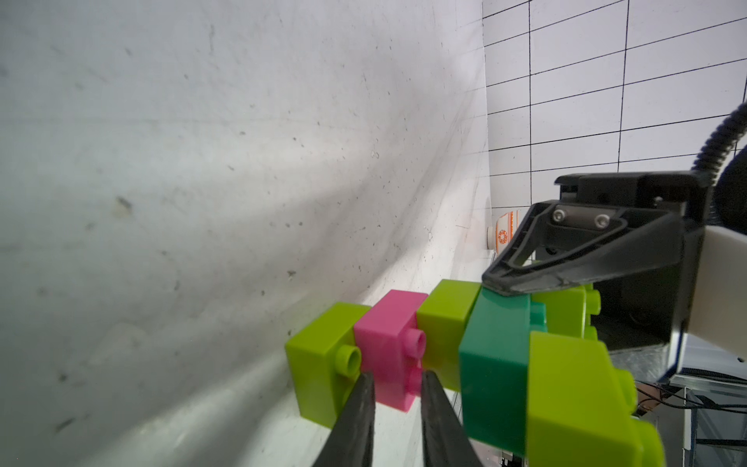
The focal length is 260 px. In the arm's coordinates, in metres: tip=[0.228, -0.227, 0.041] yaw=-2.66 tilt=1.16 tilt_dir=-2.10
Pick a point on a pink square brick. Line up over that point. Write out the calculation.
Pink square brick: pixel (388, 339)
Where the gripper would land: (381, 382)
Error right in the picture ≈ -0.005 m, ignoring height (the point only appears right of the landing spot because of the viewpoint)
Error up in the picture ≈ 0.017 m
Picture right, in the arm's axes = (cos(yaw), sin(yaw)) = (cos(-2.66), sin(-2.66)) = (-0.886, -0.463)
Picture up, in the arm's axes = (-sin(yaw), cos(yaw)) = (0.463, -0.886)
Move = error right × picture right + error up × picture up = -0.005 × (-0.886, -0.463) + 0.017 × (0.463, -0.886) = (0.012, -0.013) m
Target = tip + move = (0.228, -0.227) + (0.012, -0.013) = (0.240, -0.240) m
Length of the move = √(0.012² + (-0.013)²) = 0.018 m
Lined up to begin with (within 0.02 m)? 0.018 < 0.02, so yes
